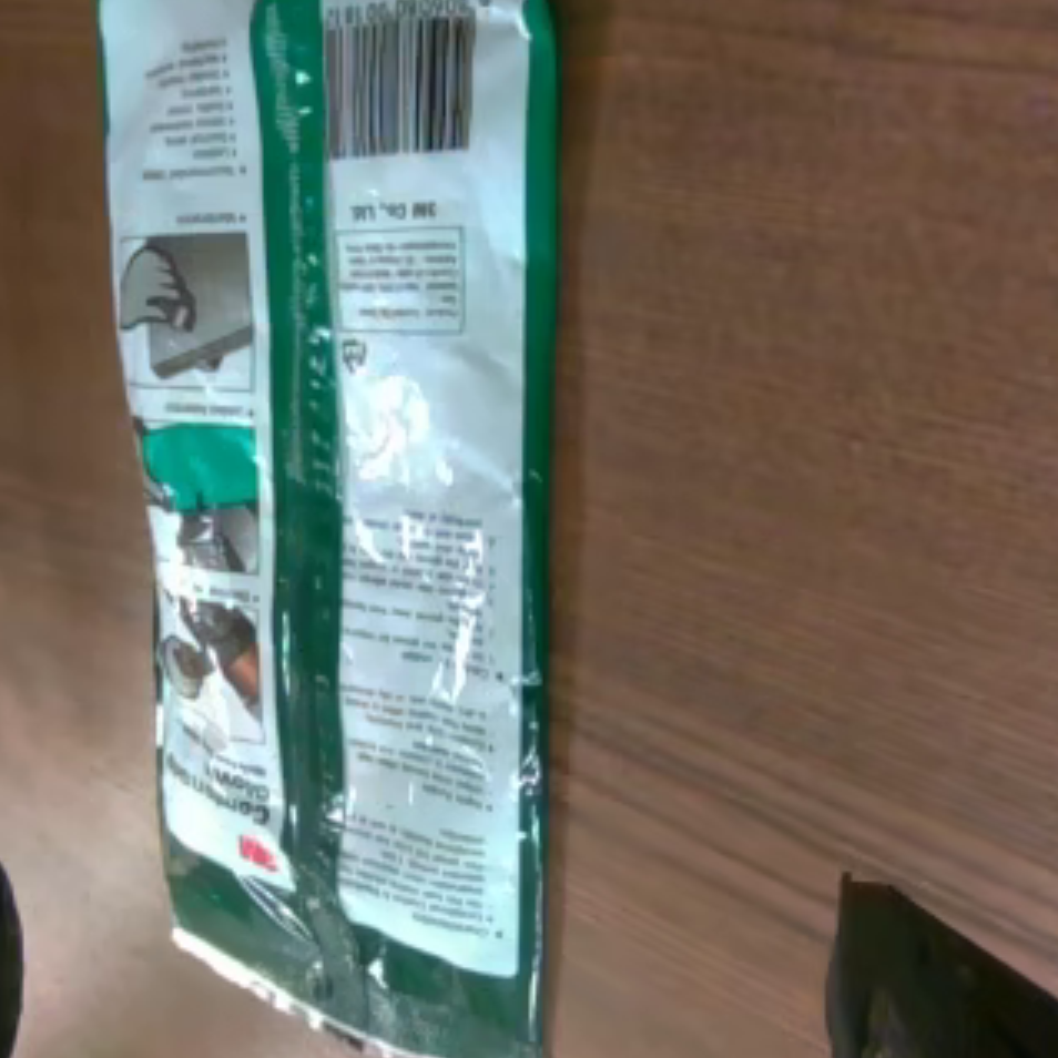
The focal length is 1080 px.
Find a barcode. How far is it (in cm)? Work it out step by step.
Location: (397, 61)
Edges: (398, 21), (406, 151)
Size in the image = √((406 − 398)² + (151 − 21)²) = 130 px
True size ≈ 2.7 cm
Depth = focal length × true size / size in the image = 1080 × 2.7 / 130 = 22.4 cm
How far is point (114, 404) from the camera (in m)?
0.330
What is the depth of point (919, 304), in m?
0.192
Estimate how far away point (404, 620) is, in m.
0.266
